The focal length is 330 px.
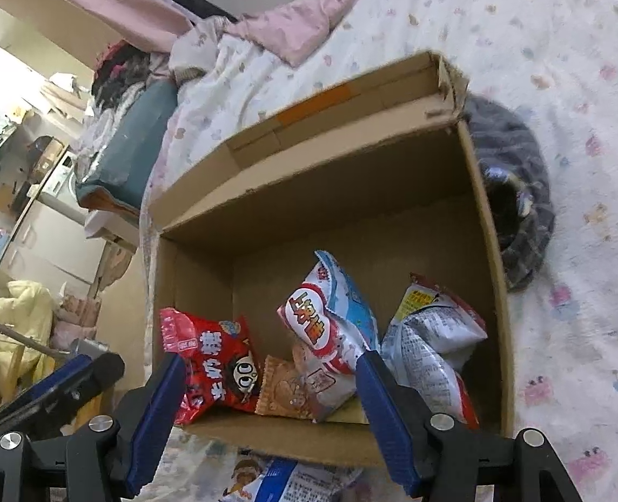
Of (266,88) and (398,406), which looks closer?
(398,406)

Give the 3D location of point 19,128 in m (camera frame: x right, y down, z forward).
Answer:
(-2.564, -1.200, 2.006)

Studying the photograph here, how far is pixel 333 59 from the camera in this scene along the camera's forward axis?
54.4 centimetres

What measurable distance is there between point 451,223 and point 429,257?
3.3cm

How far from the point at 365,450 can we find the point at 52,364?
1.70m

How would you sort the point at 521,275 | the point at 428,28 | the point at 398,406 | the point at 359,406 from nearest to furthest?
the point at 398,406 → the point at 521,275 → the point at 359,406 → the point at 428,28

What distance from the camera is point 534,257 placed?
0.646 feet

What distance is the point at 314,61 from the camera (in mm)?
595

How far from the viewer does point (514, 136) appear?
0.23 m

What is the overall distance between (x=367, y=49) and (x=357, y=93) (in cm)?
22.3

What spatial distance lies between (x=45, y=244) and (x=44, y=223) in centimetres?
18.4

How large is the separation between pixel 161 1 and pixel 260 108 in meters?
0.68

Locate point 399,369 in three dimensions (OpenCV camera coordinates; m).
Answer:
(0.058, 0.073, 0.195)

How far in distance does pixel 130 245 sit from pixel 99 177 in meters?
0.62

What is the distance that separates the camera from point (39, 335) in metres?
1.51

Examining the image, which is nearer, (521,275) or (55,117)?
(521,275)

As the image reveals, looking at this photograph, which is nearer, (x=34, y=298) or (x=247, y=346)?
(x=247, y=346)

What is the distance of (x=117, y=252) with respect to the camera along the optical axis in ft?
7.47

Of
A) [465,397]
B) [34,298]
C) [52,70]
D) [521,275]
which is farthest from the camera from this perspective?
[52,70]

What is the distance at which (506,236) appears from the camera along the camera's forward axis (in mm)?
206

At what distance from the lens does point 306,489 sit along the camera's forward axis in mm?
173

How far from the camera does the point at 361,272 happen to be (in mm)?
284

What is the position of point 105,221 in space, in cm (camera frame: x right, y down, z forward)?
(-59.4, -9.8, 84.9)
